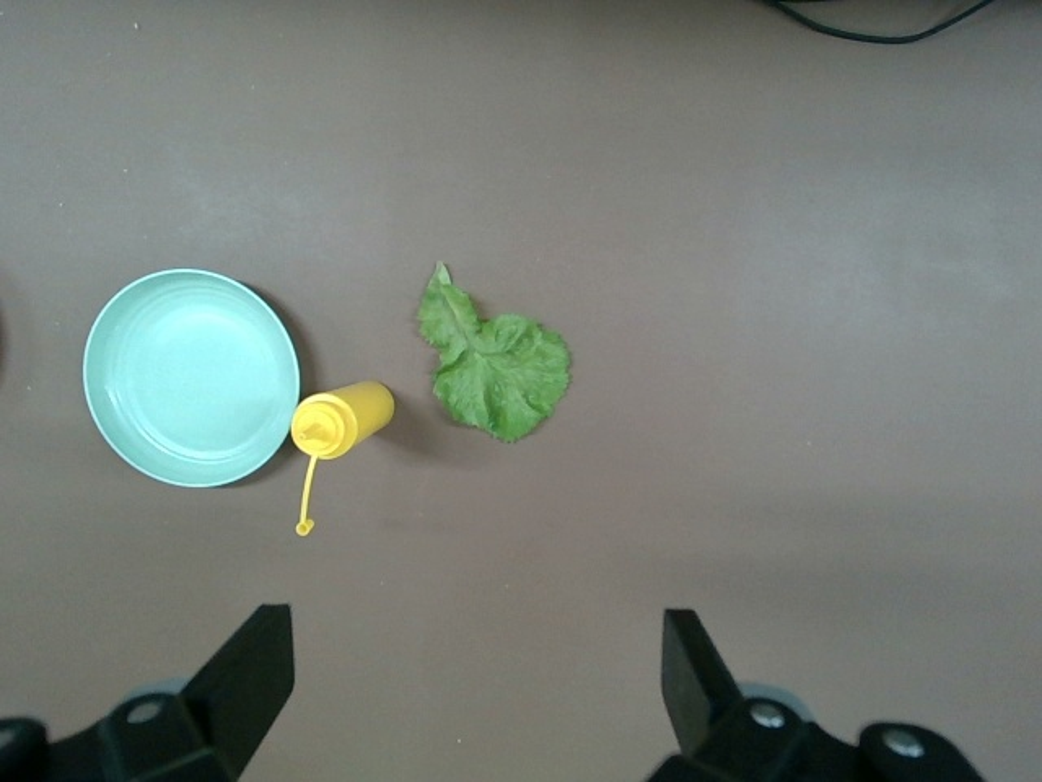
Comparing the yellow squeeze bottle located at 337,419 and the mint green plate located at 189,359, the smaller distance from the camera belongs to the yellow squeeze bottle.
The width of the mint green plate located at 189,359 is 19.6 centimeters.
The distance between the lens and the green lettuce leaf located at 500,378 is 57.2 centimeters.
